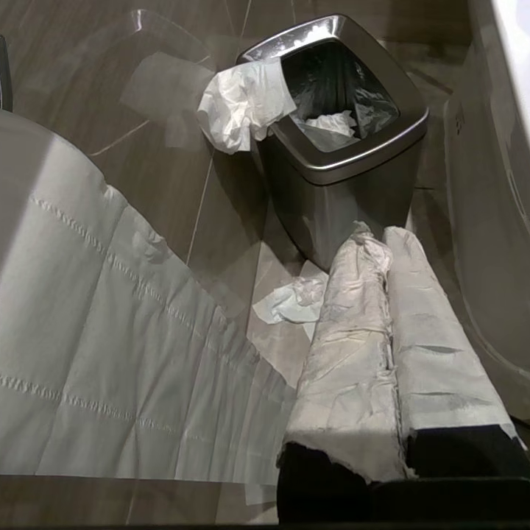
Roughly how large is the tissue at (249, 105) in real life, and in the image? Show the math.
Real size: about 10.6 cm
Opposite edges: (198, 123), (289, 92)
Size in pixels = sqrt((289 - 198)^2 + (123 - 92)^2) = 96 px
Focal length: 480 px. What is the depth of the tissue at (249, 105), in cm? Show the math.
Distance from the camera = focal length * real size / size in pixels = 480 * 10.6 / 96 = 53.0 cm
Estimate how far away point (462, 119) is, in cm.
82.1
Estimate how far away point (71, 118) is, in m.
0.305
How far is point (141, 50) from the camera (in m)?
0.383
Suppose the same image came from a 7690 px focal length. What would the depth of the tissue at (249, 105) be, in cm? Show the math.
Distance from the camera = focal length * real size / size in pixels = 7690 * 10.6 / 96 = 849.1 cm
